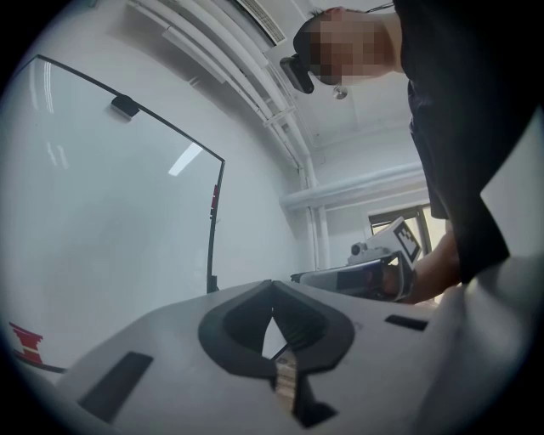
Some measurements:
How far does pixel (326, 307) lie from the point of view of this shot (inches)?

2.3 in

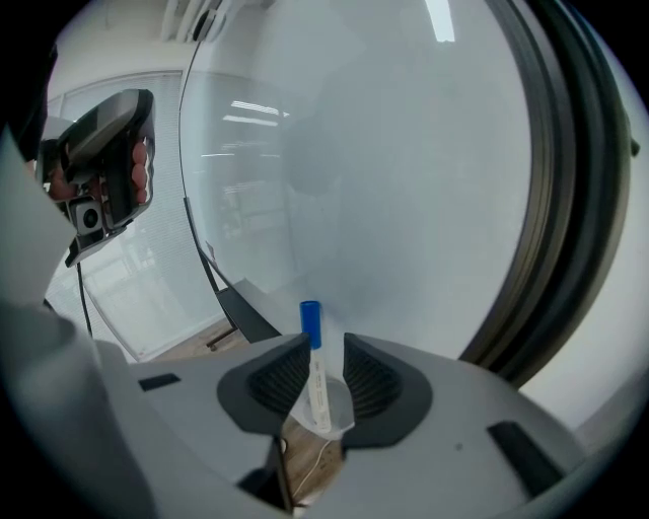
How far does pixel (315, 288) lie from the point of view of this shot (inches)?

5.5 in

